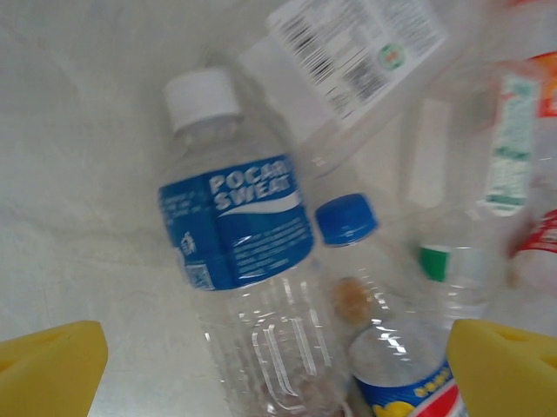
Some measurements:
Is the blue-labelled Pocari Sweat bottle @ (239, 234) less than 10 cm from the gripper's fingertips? yes
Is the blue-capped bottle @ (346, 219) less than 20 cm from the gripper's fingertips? yes
